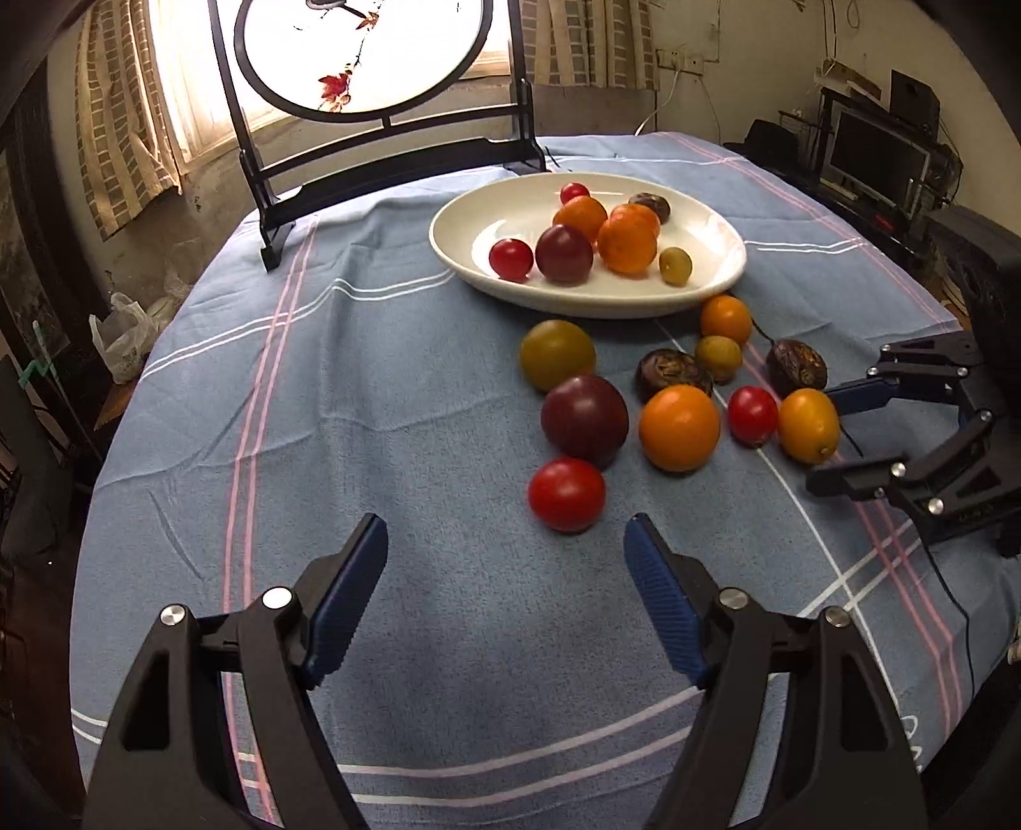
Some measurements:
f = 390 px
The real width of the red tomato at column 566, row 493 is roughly 1.2 inches.
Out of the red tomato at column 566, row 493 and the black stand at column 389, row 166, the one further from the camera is the black stand.
